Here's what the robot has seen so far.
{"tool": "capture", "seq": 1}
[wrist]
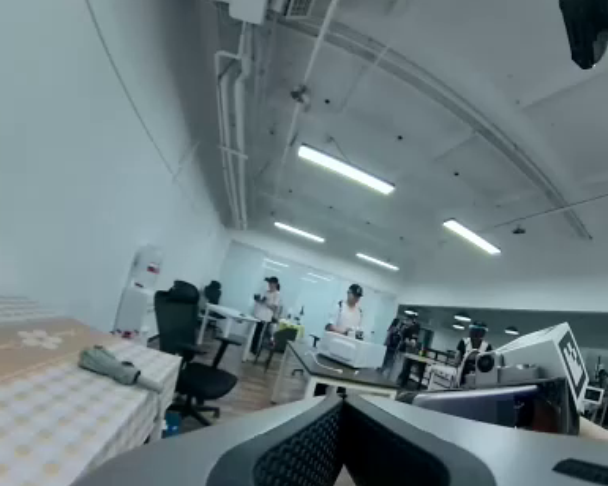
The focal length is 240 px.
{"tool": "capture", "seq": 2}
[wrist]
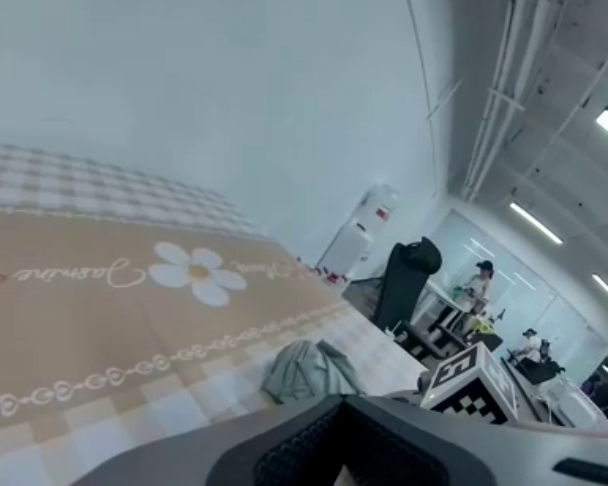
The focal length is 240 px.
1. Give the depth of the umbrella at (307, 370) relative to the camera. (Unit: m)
0.24m
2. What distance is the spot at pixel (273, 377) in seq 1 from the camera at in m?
3.24m
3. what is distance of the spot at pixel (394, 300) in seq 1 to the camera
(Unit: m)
5.30m
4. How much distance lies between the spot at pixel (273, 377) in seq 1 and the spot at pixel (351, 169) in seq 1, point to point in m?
3.06m
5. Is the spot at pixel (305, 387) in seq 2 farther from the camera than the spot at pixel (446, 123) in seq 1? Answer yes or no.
no
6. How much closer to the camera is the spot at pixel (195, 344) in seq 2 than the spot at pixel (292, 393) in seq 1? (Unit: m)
2.55m
